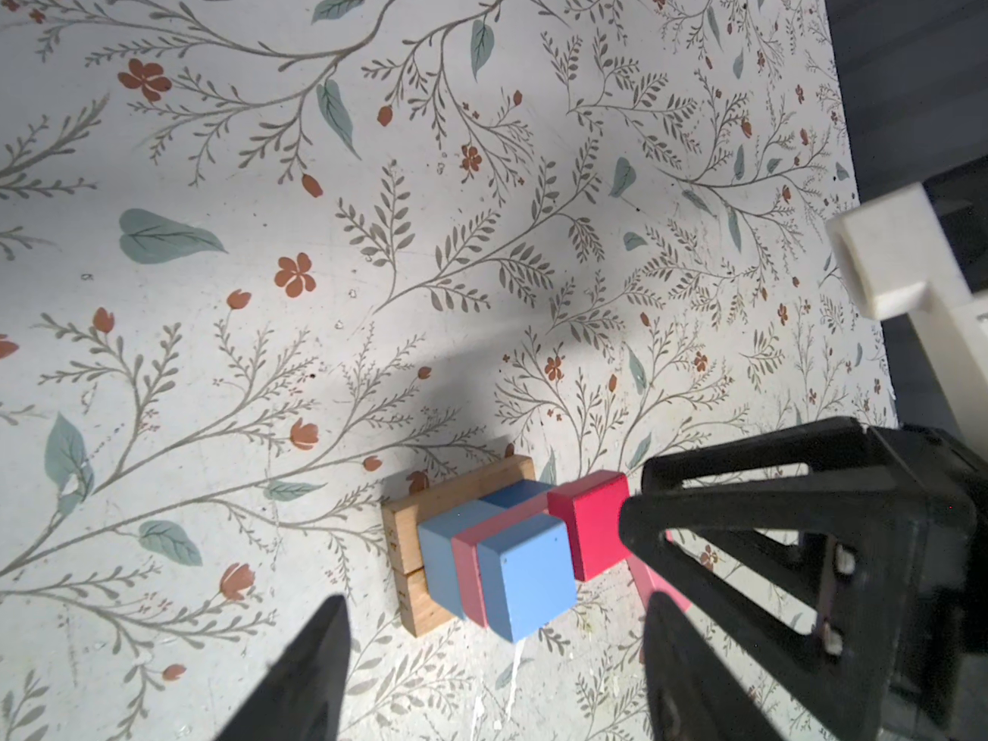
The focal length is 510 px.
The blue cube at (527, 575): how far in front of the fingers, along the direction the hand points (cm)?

5.8 centimeters.

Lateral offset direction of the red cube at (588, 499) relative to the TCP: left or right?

Right.

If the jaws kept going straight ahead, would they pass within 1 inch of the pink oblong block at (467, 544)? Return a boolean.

False

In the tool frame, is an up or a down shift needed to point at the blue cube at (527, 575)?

Down.

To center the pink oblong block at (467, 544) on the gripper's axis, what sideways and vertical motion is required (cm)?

0.9 centimeters to the left, then 5.7 centimeters down.

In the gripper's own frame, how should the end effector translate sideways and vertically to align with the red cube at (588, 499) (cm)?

3.6 centimeters to the right, then 5.0 centimeters down.

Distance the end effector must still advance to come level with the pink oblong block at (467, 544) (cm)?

7.0 centimeters.

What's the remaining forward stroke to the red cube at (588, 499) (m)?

0.082 meters.

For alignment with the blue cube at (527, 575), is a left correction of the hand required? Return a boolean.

False

